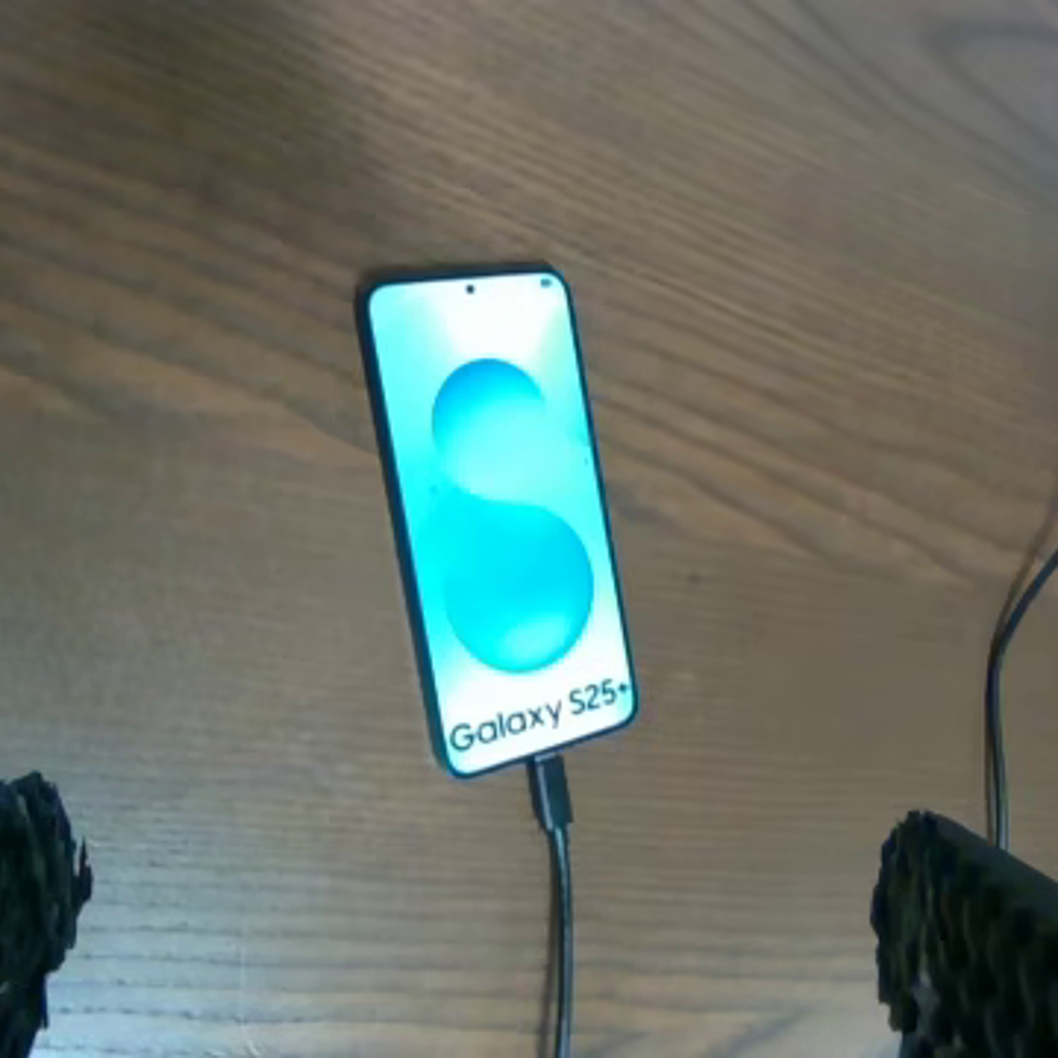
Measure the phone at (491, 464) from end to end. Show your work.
Physical span: about 15.8 cm
Endpoints: (457, 269), (541, 753)
Span in pixels = sqrt((541 - 457)^2 + (753 - 269)^2) = 491 px
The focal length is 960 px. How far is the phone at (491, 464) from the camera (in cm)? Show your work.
Distance from the camera = focal length * physical span / span in pixels = 960 * 15.8 / 491 = 30.9 cm
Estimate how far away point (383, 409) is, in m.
0.293
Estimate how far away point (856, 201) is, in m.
0.404
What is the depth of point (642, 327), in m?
0.347
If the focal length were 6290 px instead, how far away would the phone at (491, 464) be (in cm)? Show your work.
Distance from the camera = focal length * physical span / span in pixels = 6290 * 15.8 / 491 = 202.4 cm
